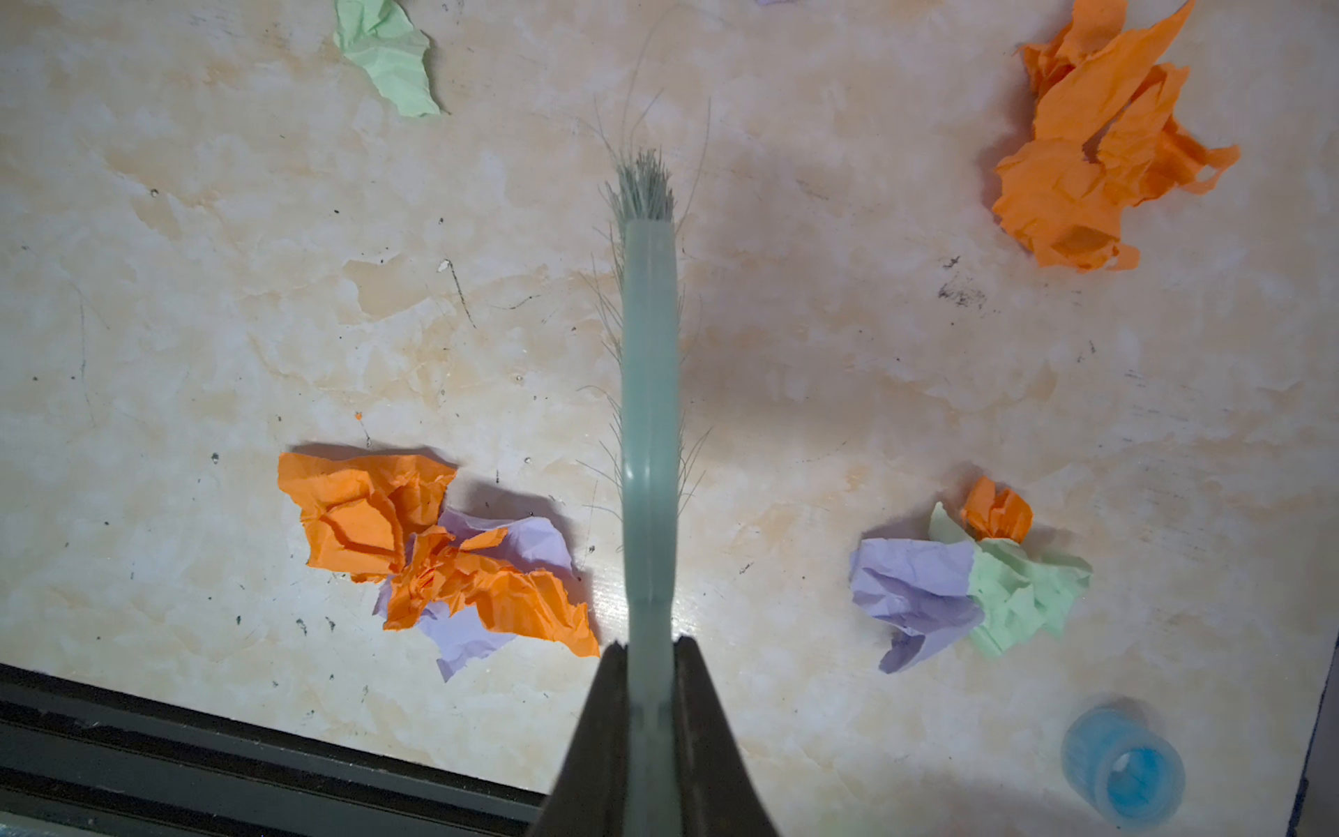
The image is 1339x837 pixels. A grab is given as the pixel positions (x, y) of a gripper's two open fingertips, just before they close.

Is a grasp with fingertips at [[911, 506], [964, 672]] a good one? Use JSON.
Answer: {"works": true}

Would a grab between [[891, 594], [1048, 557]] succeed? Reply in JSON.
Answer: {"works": false, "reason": "too_narrow"}

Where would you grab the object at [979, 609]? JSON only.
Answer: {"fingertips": [[925, 499], [985, 663]]}

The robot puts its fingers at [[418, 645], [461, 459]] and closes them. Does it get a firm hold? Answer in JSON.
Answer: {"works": true}

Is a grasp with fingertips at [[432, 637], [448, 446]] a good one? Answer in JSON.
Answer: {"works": true}

